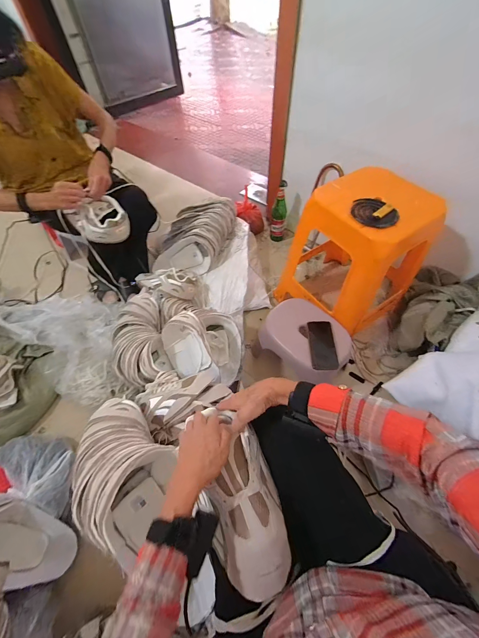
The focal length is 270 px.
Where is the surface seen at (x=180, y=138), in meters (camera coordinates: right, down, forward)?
(-0.489, -1.503, 2.236)

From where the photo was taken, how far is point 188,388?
663 mm

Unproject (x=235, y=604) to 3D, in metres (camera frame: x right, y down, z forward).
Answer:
(-0.005, 0.396, 0.373)

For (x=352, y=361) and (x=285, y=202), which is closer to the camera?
(x=352, y=361)

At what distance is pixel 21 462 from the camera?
802 millimetres

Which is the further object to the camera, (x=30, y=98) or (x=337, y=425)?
(x=30, y=98)

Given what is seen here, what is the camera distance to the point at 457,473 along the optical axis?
258 millimetres

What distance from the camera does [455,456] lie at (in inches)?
10.61

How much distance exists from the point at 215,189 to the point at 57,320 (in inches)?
52.00

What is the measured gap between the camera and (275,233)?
4.452ft

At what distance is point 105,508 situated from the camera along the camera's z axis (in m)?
0.41

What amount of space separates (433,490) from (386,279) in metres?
1.03

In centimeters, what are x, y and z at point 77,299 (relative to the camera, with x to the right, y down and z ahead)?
(-71.6, -8.7, 119.1)

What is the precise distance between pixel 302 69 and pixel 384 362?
109.1 cm

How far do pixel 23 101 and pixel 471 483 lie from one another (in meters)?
1.36

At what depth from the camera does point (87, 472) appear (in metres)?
0.50

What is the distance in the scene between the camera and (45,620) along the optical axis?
616 mm

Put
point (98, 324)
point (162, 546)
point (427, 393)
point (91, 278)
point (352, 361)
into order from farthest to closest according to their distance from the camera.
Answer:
1. point (91, 278)
2. point (98, 324)
3. point (352, 361)
4. point (427, 393)
5. point (162, 546)

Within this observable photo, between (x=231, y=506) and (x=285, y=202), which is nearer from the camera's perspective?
(x=231, y=506)

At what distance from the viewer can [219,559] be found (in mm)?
392

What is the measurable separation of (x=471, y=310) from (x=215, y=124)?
2.46 meters

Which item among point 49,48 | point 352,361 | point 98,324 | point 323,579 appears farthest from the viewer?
point 49,48

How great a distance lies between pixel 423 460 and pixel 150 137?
9.070 ft
